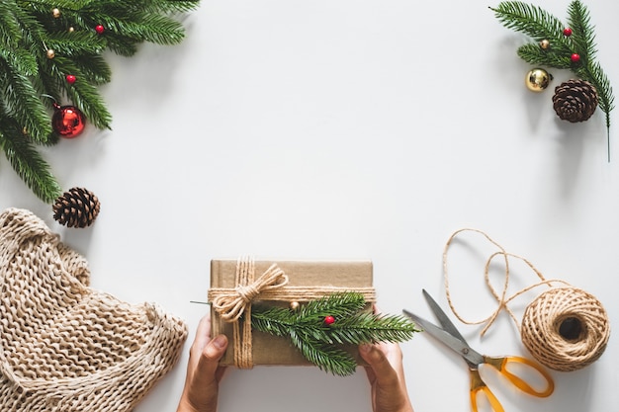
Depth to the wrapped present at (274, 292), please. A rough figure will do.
That's 1.07 meters.
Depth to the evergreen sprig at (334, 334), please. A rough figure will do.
That's 1.06 meters.
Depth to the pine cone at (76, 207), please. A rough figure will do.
That's 1.19 meters.
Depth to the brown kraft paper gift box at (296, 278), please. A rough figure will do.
That's 1.09 meters.
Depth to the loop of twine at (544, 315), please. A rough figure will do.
That's 1.15 meters.
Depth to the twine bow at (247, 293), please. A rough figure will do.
That's 1.06 meters.
